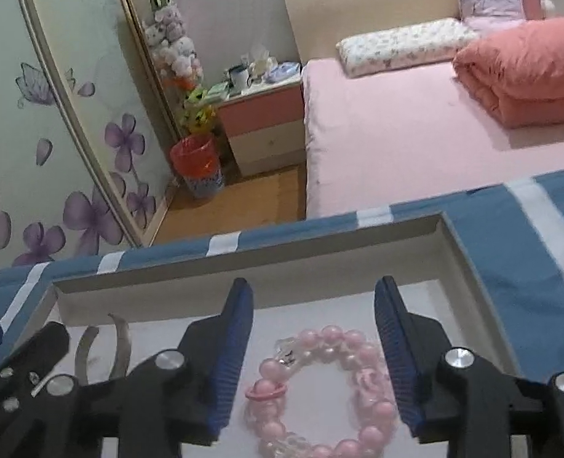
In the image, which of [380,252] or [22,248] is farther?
[22,248]

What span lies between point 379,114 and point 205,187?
108.1 cm

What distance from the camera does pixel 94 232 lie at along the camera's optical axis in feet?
4.72

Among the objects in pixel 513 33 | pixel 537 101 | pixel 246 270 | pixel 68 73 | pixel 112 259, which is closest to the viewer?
pixel 246 270

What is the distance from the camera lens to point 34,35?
1.11m

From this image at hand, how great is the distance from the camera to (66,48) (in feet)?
4.25

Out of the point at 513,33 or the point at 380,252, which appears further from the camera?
the point at 513,33

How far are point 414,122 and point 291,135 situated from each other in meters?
0.89

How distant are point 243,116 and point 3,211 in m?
1.24

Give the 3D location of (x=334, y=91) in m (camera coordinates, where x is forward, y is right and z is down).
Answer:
(1.460, 0.209, -0.560)

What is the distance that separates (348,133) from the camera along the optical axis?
3.740 feet

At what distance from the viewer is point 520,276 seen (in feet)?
0.67

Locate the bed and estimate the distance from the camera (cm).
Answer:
(408, 146), 97.9 cm

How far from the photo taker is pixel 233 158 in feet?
6.95

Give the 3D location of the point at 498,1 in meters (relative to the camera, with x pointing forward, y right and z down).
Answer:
(1.472, 1.120, -1.179)

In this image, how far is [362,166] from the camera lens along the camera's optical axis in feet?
3.18

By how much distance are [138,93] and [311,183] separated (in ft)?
4.56

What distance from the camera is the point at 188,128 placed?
2034 mm

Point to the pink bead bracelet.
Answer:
[322,404]
